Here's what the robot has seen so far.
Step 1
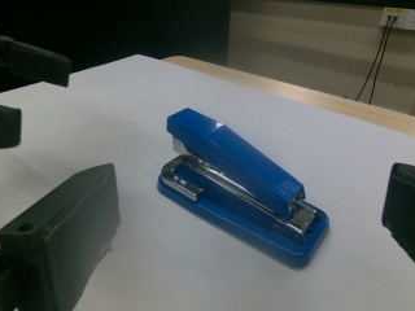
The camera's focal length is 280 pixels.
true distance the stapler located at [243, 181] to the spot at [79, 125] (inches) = 9
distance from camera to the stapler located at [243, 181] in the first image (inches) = 7
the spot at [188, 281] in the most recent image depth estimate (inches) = 7
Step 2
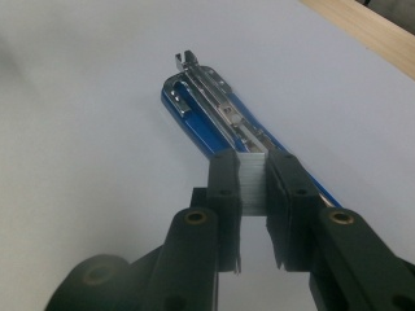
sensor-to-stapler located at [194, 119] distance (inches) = 9
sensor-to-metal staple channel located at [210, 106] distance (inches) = 9
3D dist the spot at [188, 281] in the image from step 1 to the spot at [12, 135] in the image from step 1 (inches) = 5
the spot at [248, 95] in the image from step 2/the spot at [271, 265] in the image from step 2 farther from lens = spot at [248, 95] in the image from step 2
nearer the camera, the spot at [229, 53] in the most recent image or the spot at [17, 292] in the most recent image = spot at [17, 292] in the most recent image
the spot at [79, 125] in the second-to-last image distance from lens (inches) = 13
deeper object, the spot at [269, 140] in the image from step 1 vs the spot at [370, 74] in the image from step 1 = spot at [370, 74] in the image from step 1
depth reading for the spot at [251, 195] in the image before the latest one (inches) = 8
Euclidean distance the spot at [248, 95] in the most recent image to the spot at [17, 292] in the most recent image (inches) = 9
